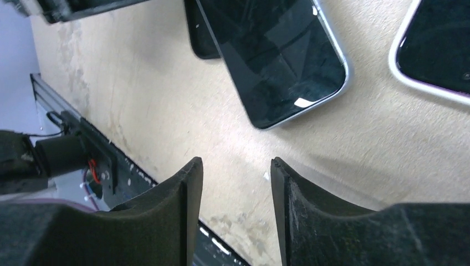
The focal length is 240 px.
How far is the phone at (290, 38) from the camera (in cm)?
14.3
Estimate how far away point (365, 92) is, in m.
0.128
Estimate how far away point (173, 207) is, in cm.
8.0
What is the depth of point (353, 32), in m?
0.125
